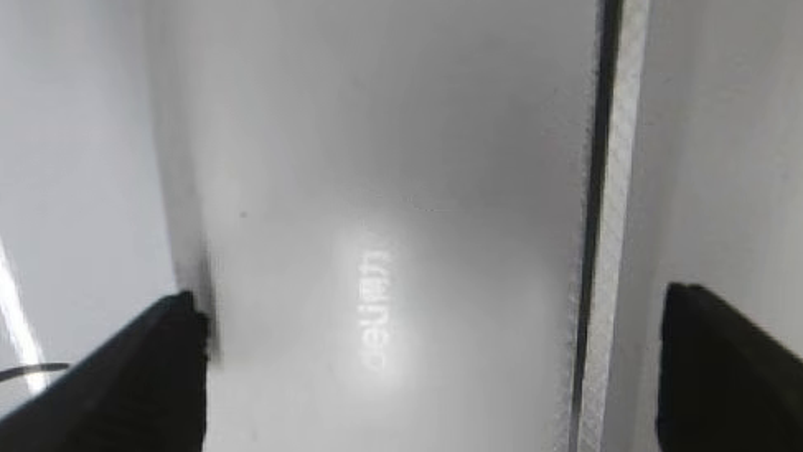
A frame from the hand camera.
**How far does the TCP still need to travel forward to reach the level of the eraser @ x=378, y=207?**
0.9 centimetres

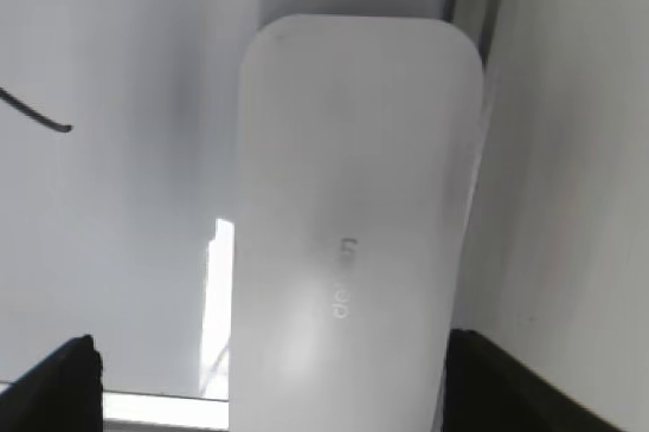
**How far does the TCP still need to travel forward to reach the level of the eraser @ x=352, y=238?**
5.2 centimetres

